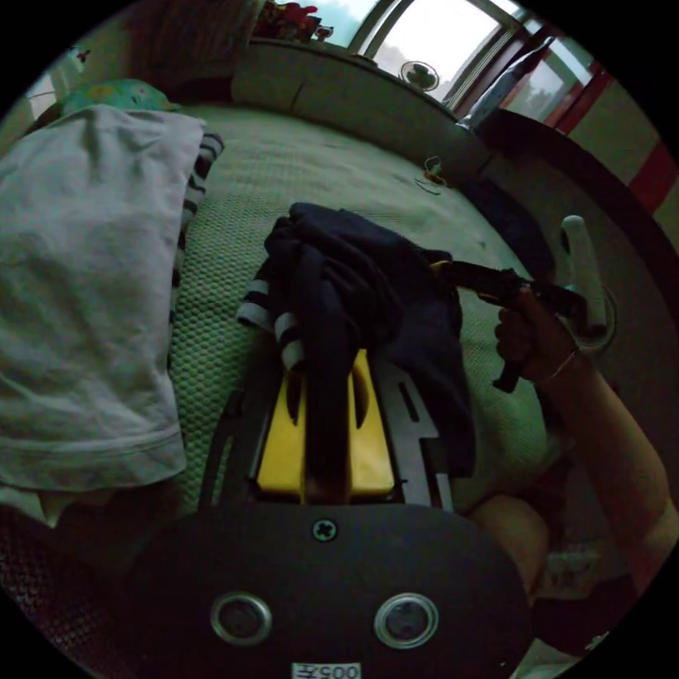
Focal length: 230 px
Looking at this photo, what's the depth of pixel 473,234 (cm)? That's 72.8 centimeters.
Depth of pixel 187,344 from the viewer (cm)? About 17.2 centimeters.
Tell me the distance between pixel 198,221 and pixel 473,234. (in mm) Looks like 889 millimeters.
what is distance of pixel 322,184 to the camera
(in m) Depth: 0.406 meters.
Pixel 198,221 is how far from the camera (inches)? I'd say 9.2 inches.
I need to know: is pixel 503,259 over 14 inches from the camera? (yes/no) yes
